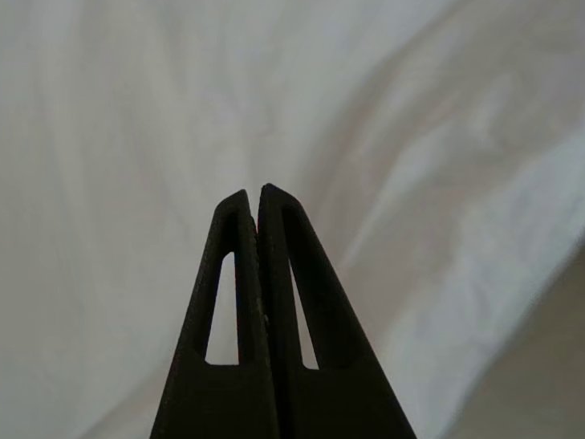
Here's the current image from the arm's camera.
far object the spot at pixel (407,115) vs the spot at pixel (108,29):
the spot at pixel (407,115)
shallower of the spot at pixel (219,64) and the spot at pixel (121,436):
the spot at pixel (121,436)
viewer distance to the spot at pixel (164,0):
12.9 inches
nearest to cam (the spot at pixel (144,67)|the spot at pixel (113,260)):
the spot at pixel (113,260)
